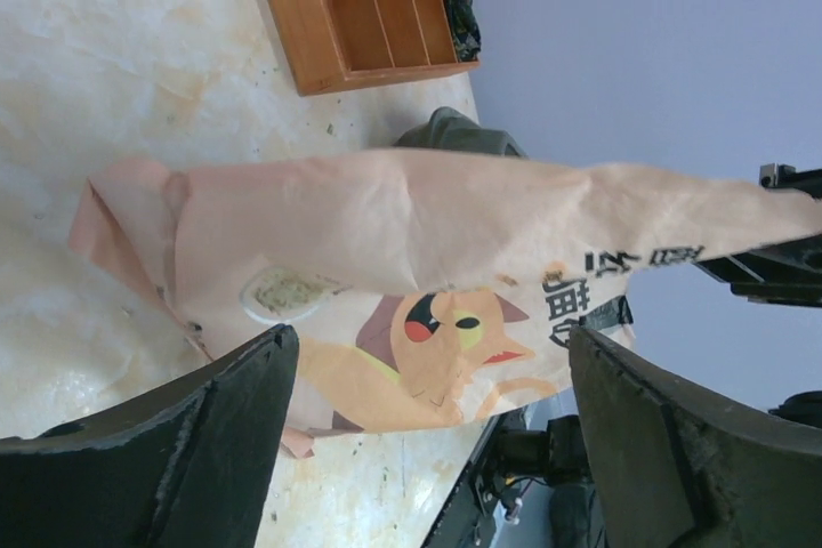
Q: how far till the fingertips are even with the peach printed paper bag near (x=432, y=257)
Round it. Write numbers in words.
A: four centimetres
